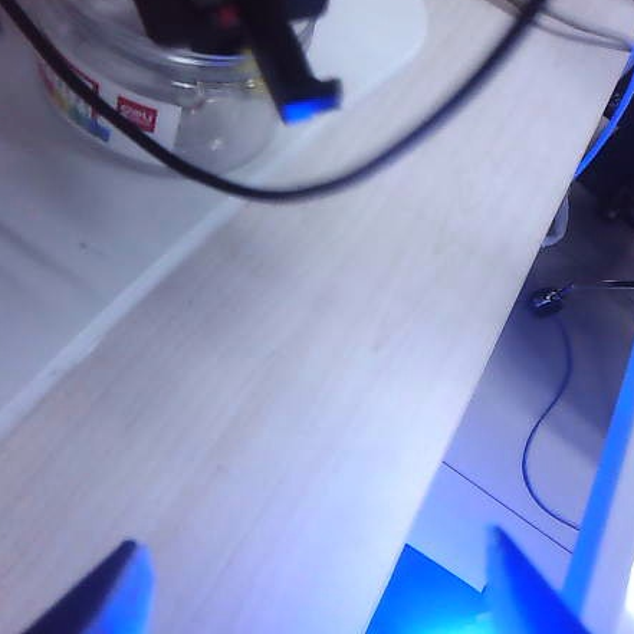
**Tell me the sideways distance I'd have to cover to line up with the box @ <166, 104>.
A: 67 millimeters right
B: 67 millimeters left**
B

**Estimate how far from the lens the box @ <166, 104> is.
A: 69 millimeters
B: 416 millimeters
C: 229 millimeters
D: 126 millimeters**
C

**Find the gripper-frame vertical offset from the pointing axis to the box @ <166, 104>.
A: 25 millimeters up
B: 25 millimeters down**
A

